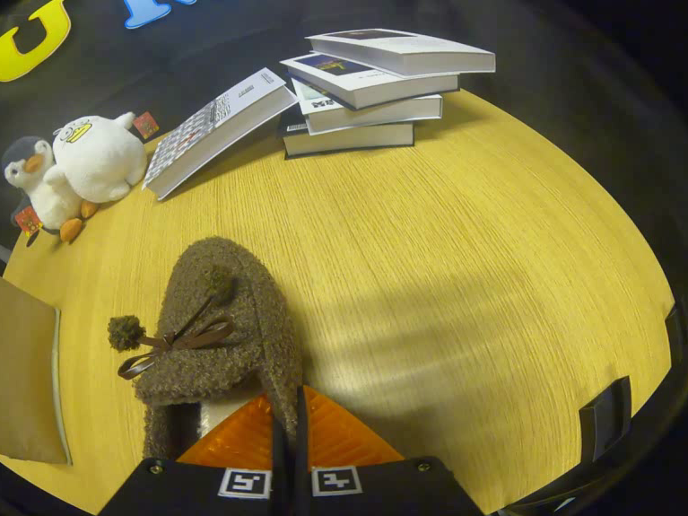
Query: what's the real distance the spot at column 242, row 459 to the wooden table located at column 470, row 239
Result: Approximately 9.7in.
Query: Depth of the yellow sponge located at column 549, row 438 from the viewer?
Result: Not in the image.
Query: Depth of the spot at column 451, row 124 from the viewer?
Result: Approximately 13.6in.
